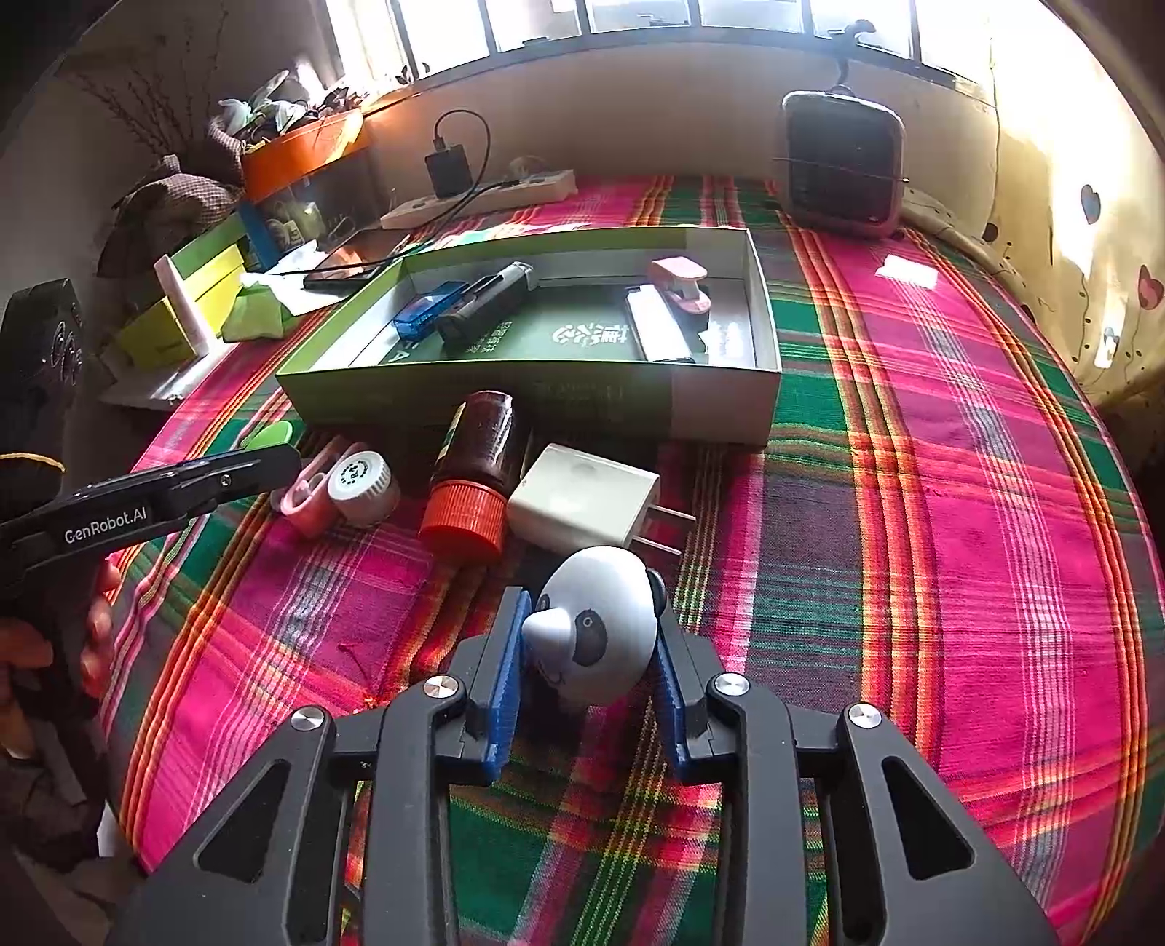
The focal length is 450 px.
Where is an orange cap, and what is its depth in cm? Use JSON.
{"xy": [463, 527], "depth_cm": 12.9}
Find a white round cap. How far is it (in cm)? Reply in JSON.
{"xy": [362, 487], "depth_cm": 15.8}
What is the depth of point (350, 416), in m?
0.209
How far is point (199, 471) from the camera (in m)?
0.123
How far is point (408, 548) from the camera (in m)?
0.159
